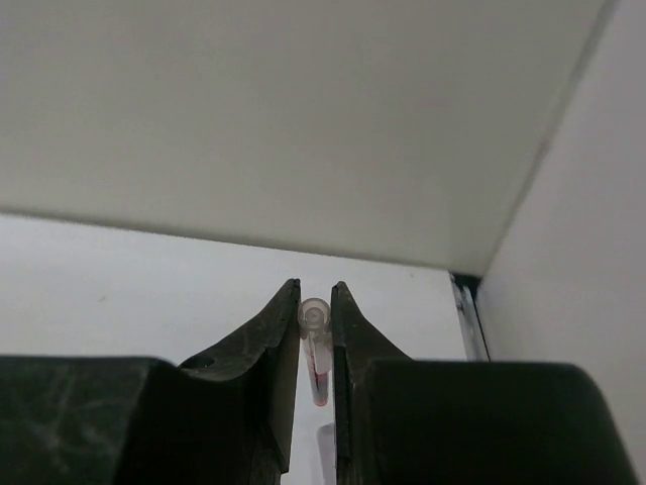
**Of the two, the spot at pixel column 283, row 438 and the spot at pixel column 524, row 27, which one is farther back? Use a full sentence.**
Of the spot at pixel column 283, row 438 and the spot at pixel column 524, row 27, the camera is farther from the spot at pixel column 524, row 27.

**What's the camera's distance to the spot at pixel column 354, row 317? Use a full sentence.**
The z-distance from the camera to the spot at pixel column 354, row 317 is 10.6cm.

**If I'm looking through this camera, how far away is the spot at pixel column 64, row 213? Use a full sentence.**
Looking through the camera, the spot at pixel column 64, row 213 is about 66.0cm away.

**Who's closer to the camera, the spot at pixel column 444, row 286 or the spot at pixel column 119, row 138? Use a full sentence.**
Between the spot at pixel column 444, row 286 and the spot at pixel column 119, row 138, the one closer to the camera is the spot at pixel column 119, row 138.

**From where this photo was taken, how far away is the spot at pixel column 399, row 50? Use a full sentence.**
Along the camera's viewing axis, the spot at pixel column 399, row 50 is 44.5cm out.

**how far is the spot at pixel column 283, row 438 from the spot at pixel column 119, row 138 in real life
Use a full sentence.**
The Euclidean distance from the spot at pixel column 119, row 138 to the spot at pixel column 283, row 438 measures 57.0cm.

